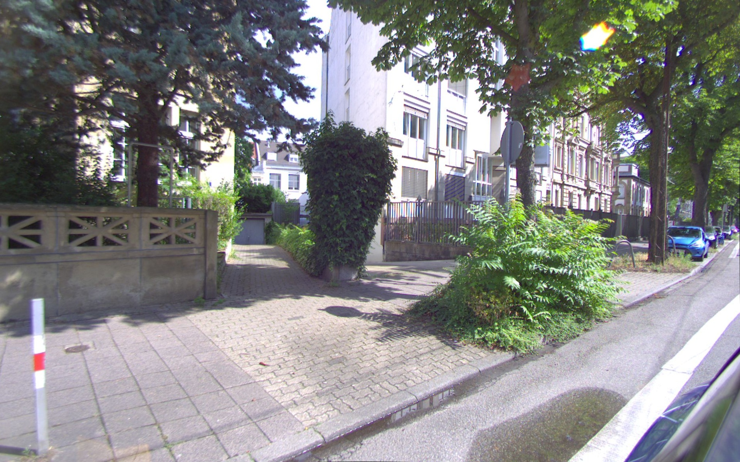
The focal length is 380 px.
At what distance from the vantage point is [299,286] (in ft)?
24.1

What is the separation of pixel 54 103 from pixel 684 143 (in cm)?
2892

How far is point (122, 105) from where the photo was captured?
3.98m

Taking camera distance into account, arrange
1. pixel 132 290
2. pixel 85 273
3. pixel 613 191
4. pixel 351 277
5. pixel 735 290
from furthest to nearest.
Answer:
pixel 613 191, pixel 735 290, pixel 351 277, pixel 132 290, pixel 85 273

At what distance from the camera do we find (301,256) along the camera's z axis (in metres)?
10.6

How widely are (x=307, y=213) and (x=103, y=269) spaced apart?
3869 millimetres

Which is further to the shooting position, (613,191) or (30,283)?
(613,191)

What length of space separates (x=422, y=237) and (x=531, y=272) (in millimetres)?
14709

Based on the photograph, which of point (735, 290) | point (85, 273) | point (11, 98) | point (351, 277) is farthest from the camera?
point (735, 290)

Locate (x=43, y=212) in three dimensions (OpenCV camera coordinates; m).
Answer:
(-3.98, -0.17, 4.74)

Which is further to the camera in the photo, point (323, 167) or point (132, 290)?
point (323, 167)

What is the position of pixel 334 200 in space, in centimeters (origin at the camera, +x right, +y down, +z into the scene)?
(-60, -50, 748)

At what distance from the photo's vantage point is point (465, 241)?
543 cm

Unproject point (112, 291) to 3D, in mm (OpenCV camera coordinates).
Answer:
(-3477, 859, 5275)

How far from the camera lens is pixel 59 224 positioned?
191 inches

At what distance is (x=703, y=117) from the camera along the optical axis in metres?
17.4

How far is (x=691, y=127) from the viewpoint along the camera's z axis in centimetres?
2047

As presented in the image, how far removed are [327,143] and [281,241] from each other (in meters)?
9.91

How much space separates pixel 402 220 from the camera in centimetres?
1726

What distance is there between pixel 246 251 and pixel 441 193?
11.5 m

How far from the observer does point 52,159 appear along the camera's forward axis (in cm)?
750

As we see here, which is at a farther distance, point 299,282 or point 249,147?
point 249,147

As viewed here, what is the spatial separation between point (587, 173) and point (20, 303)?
145ft
